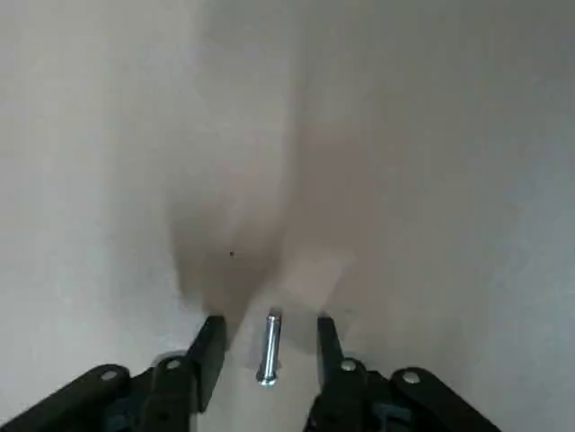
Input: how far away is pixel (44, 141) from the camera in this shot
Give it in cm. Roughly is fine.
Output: 14 cm
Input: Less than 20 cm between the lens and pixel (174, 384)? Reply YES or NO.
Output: YES
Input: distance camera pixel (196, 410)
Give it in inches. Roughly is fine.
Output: 4 in
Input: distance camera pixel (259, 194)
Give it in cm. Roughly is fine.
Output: 14 cm
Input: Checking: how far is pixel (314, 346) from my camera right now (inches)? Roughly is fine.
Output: 6 in
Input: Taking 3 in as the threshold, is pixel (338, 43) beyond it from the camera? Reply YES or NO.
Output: YES
